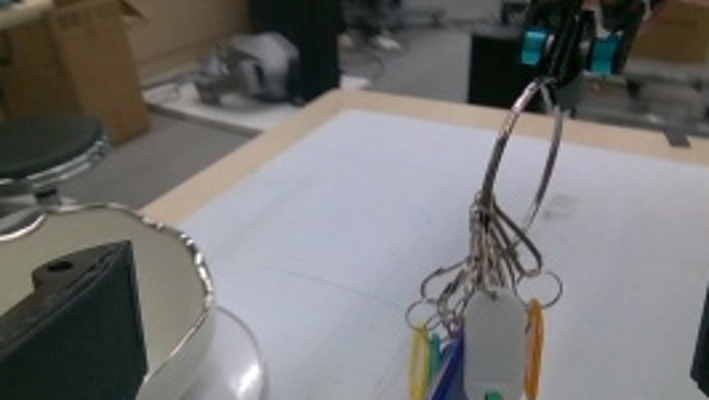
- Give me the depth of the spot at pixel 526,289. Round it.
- 0.4m
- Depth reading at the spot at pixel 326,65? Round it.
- 2.6m
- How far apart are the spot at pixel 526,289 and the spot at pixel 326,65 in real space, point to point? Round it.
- 2.2m
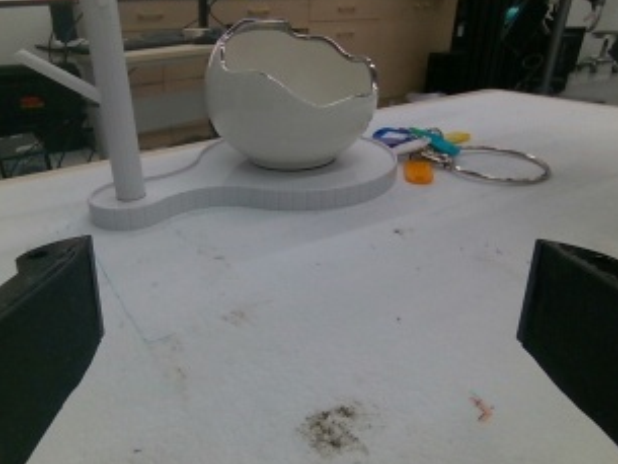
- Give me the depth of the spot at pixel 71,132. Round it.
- 2.3m
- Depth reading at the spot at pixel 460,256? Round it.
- 0.3m
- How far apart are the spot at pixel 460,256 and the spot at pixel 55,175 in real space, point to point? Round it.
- 0.3m
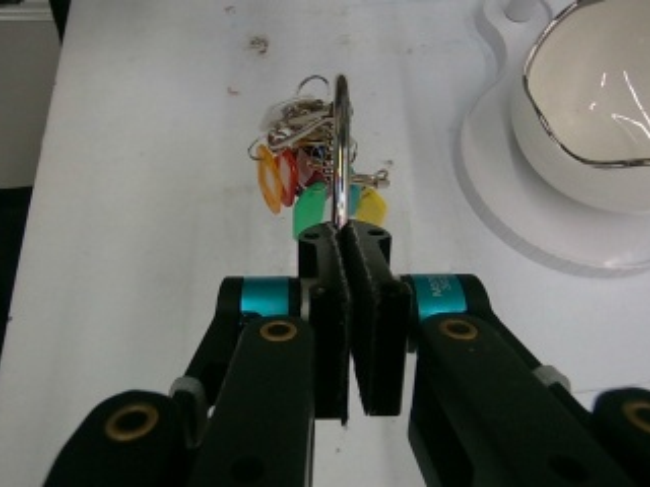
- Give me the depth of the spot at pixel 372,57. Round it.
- 0.4m
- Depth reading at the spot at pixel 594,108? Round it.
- 0.3m
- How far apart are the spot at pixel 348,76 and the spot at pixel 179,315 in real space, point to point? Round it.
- 0.2m
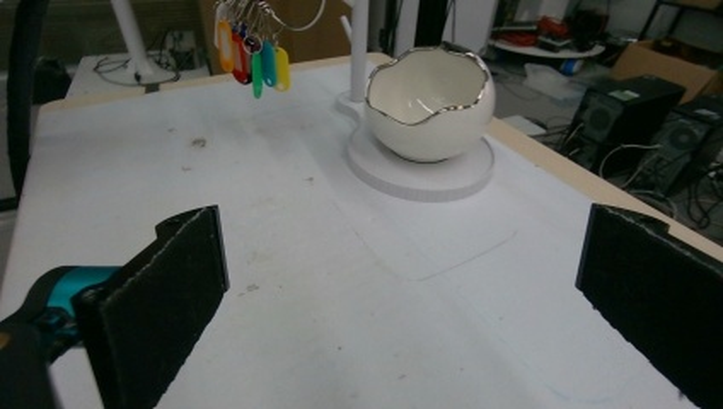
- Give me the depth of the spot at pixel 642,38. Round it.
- 2.6m
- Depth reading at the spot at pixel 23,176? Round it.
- 0.4m
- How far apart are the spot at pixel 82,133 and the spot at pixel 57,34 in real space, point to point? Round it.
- 2.9m
